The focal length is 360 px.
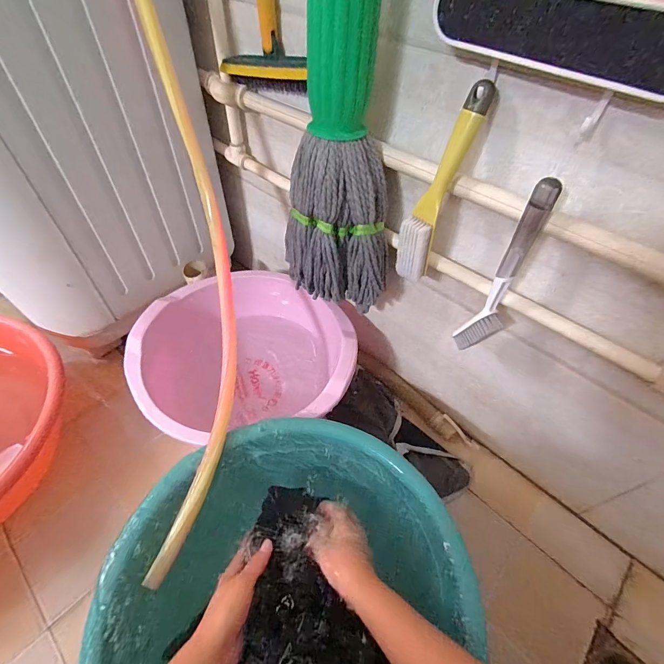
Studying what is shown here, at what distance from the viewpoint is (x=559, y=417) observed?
0.586 m

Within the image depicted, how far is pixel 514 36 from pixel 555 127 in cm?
9.0

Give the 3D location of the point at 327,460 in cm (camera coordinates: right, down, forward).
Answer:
(-0.6, 18.6, 52.7)

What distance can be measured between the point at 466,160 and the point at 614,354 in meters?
0.289

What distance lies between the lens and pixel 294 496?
0.500 meters

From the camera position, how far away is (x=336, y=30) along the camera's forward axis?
0.356m

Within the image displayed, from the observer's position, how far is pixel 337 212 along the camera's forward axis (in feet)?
1.563

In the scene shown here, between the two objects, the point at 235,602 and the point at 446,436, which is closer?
the point at 235,602

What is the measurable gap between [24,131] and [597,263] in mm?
729

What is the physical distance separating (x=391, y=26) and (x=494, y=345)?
0.441m

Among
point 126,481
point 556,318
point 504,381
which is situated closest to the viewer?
point 556,318

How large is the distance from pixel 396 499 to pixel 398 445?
20.2cm

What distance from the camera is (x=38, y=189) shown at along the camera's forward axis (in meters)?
0.523

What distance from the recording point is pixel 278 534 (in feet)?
1.513

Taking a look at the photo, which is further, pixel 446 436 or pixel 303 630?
pixel 446 436

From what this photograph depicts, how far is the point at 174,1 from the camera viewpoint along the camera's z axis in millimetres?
519

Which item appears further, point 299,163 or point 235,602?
point 299,163

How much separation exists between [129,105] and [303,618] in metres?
0.732

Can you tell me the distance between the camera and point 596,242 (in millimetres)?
356

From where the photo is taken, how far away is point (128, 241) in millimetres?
669

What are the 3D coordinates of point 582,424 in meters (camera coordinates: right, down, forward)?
(0.394, 0.145, 0.569)

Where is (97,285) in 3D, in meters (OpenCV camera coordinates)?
(-0.431, -0.086, 0.667)

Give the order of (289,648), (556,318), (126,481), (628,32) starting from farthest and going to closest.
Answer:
1. (126,481)
2. (556,318)
3. (289,648)
4. (628,32)
